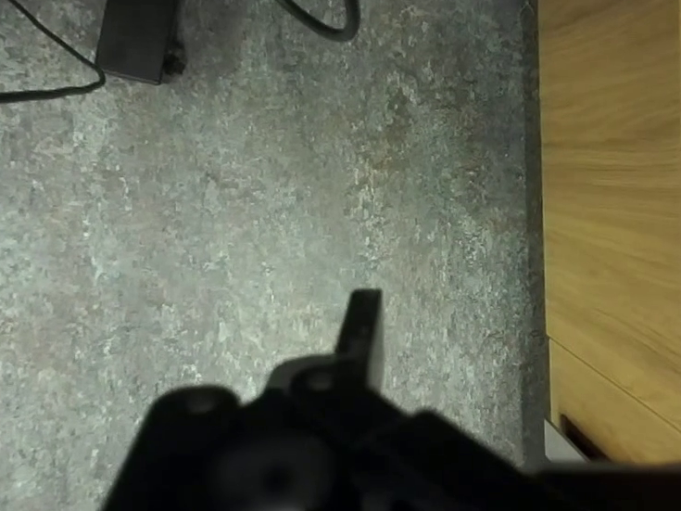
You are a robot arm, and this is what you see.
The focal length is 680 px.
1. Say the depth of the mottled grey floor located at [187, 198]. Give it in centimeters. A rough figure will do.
I'd estimate 88 centimeters.
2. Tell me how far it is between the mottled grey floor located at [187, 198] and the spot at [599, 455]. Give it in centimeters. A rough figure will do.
About 57 centimeters.
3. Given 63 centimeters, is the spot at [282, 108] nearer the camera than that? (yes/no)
no
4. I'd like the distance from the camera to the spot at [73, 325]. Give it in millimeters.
The depth is 897 millimeters.
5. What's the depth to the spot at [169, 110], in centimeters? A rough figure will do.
Estimated at 87 centimeters.
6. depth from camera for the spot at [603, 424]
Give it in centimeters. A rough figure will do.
Approximately 69 centimeters.
